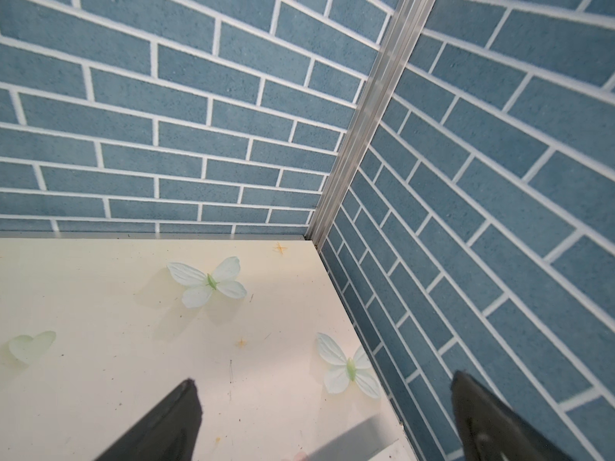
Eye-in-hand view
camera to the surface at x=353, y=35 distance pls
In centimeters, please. It's 36.8 centimeters away.
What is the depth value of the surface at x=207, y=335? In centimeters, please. The surface at x=207, y=335 sits about 34.0 centimeters away.
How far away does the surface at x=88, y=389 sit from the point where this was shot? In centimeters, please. Roughly 26.4 centimeters from the viewpoint.
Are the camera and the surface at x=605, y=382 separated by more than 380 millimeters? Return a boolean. false
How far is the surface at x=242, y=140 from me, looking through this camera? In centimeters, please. About 40.7 centimeters from the camera.
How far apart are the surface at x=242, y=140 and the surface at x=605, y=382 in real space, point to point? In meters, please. 0.469 meters
